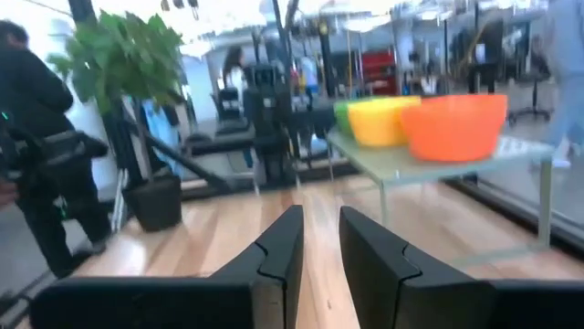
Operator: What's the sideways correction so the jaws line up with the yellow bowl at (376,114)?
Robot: 11.5 cm right or so.
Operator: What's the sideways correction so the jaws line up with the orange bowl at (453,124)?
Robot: 16.3 cm right or so.
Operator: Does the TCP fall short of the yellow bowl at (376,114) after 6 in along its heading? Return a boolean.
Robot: True
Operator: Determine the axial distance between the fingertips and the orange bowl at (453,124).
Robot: 22.3 cm in the pointing direction.
